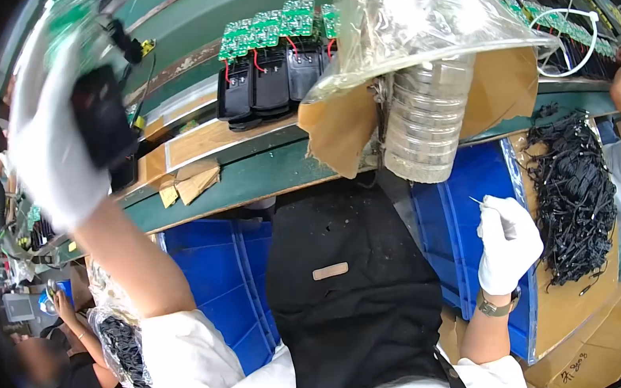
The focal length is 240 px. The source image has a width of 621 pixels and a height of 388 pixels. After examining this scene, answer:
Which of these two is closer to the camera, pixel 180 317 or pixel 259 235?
pixel 180 317

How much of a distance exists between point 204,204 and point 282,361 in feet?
0.853

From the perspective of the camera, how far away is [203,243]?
0.554m

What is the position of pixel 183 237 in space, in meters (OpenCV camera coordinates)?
(-0.277, 0.091, 0.469)

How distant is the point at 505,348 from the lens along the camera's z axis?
23.6 cm

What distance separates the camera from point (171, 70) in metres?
0.408

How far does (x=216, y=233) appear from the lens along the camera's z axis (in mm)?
625

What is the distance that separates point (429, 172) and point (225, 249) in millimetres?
606

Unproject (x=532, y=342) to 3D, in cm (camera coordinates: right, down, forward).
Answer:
(41.6, 29.9, 24.8)

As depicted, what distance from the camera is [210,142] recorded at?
30.6 cm

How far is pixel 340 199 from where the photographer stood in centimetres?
45.8

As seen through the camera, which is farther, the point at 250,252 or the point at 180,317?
the point at 250,252

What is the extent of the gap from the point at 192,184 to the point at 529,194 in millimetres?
562

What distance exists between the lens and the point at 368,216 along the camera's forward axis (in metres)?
0.473

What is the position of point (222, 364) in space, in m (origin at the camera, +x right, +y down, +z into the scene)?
(-0.117, 0.205, 0.229)

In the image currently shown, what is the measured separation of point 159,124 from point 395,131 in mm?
354

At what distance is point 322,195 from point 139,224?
35.4 cm

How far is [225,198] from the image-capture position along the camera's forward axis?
0.354 meters

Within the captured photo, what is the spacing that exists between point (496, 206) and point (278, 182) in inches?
10.88

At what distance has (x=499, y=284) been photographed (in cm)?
19.6
